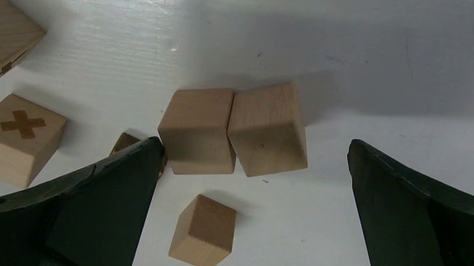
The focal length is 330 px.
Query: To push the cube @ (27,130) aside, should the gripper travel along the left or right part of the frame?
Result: left
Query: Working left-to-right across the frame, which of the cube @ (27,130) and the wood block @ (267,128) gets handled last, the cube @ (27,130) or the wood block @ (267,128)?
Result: the wood block
